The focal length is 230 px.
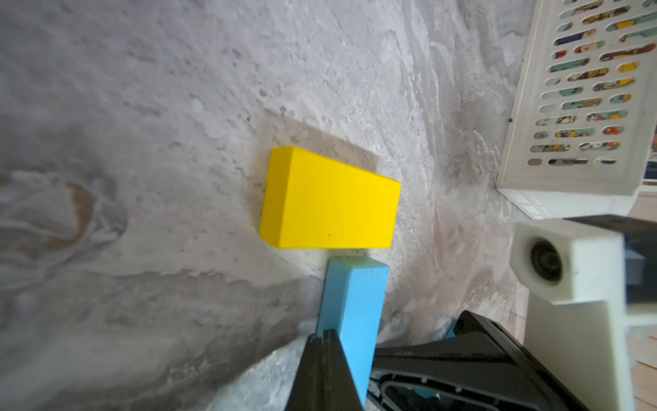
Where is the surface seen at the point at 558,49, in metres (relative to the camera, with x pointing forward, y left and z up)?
(0.213, -0.219, 0.140)

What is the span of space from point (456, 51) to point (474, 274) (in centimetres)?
19.4

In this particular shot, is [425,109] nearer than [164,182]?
No

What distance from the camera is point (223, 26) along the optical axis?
0.066 metres

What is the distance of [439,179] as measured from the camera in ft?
0.522

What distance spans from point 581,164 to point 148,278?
11.71 inches

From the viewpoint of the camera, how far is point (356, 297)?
94mm

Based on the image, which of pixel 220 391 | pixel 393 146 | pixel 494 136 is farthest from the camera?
pixel 494 136

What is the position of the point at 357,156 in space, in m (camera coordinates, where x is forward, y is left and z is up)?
(0.107, -0.016, 0.023)

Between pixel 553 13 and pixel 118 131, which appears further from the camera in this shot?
pixel 553 13

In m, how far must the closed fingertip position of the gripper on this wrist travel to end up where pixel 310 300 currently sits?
0.016

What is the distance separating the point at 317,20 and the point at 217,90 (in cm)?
4.7

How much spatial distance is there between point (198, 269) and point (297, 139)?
0.053m

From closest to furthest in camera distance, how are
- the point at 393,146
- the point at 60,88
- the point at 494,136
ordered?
the point at 60,88 → the point at 393,146 → the point at 494,136

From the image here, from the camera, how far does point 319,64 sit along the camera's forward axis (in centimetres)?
8.7

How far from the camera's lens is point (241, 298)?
0.081 metres

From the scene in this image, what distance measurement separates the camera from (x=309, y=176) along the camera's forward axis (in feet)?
0.245

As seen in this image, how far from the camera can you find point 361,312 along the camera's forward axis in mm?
95

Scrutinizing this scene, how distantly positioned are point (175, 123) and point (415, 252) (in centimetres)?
14.5

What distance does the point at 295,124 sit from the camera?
8.5 cm

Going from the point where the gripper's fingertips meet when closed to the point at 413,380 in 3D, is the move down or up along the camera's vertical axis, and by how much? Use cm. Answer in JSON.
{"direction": "down", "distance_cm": 2.9}

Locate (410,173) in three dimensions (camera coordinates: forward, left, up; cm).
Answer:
(13.6, -5.2, 2.0)

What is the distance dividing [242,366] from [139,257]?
5.2 centimetres

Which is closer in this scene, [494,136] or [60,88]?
[60,88]

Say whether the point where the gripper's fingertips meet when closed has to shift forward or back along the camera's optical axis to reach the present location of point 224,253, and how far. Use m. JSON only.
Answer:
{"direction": "back", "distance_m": 0.020}

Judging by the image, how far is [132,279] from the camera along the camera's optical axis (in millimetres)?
61

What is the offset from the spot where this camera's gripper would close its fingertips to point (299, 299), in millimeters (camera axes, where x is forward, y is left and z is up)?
(2, 10, 15)
